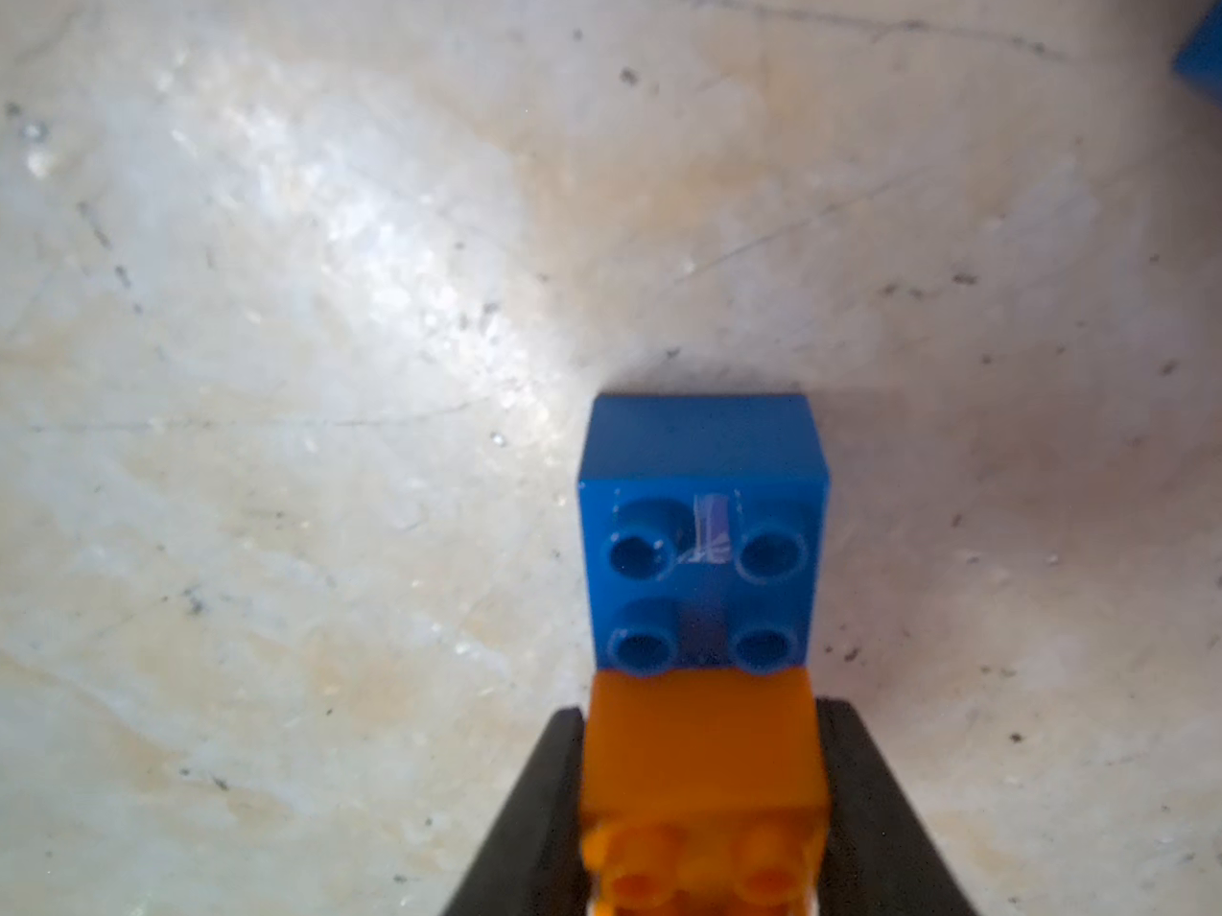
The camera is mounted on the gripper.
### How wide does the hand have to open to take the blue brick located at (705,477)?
It's about 3.1 cm across.

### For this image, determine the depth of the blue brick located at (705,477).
The camera is 8.0 cm from the blue brick located at (705,477).

